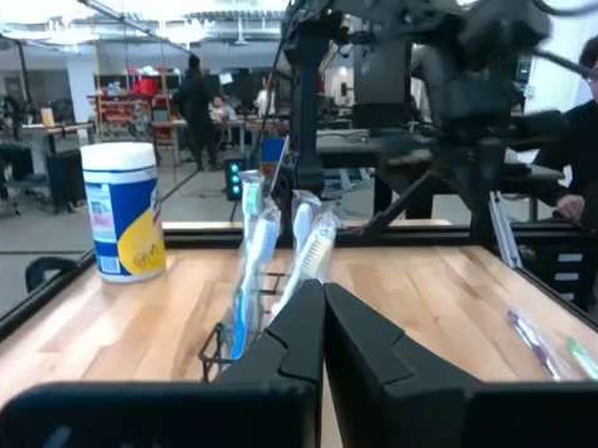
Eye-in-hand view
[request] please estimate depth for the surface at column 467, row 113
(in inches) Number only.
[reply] 16.0
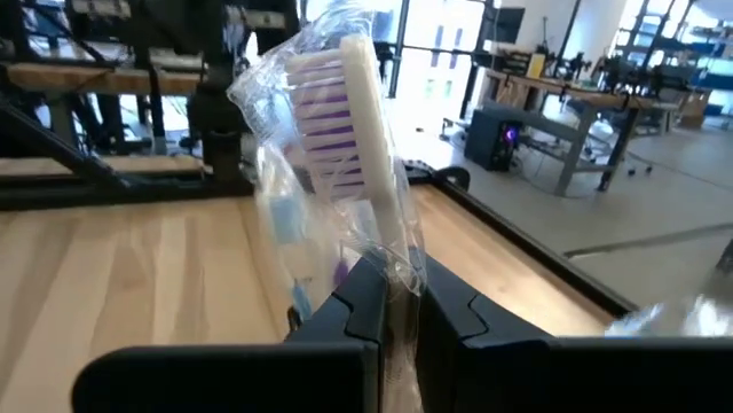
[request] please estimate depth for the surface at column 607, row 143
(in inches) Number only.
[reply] 131.7
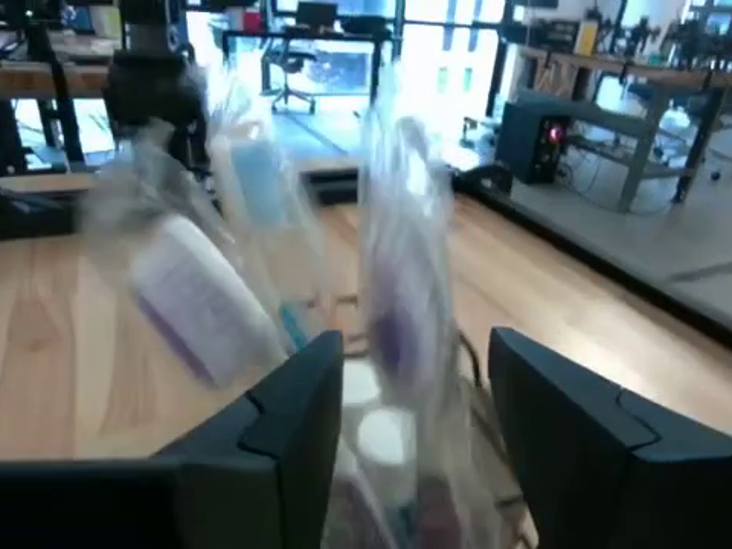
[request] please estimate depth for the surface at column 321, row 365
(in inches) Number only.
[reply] 3.3
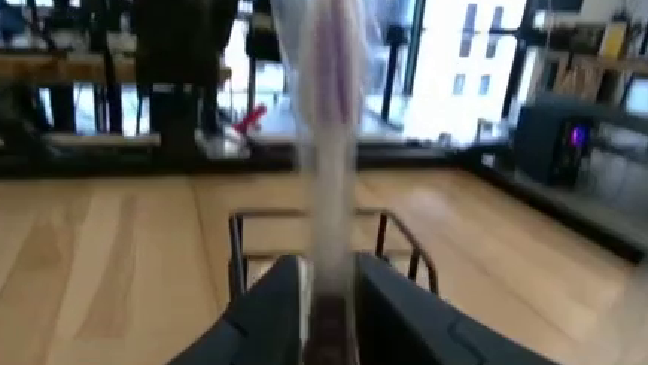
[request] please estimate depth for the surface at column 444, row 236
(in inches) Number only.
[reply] 17.7
